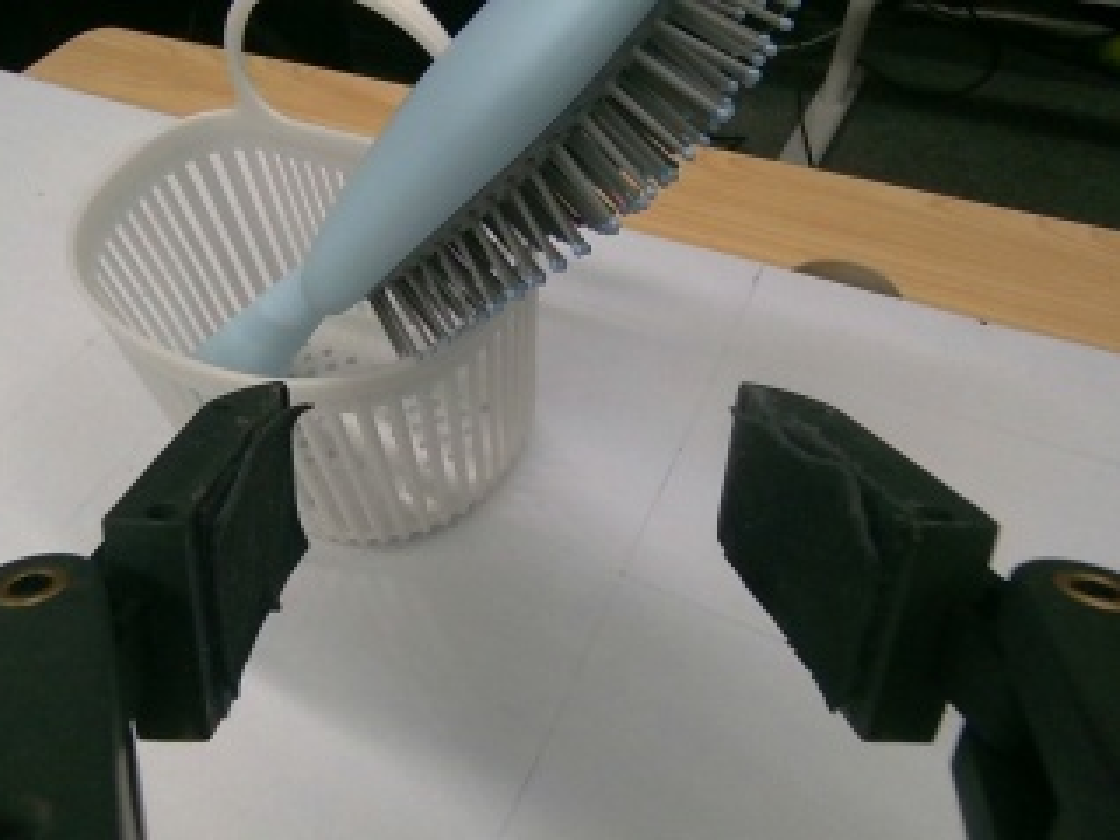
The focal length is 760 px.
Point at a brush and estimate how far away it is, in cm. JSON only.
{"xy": [579, 92], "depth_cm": 11.4}
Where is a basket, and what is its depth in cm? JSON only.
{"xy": [201, 218], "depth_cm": 26.4}
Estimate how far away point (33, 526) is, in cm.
27.1
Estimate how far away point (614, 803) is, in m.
0.20
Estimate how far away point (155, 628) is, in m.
0.07
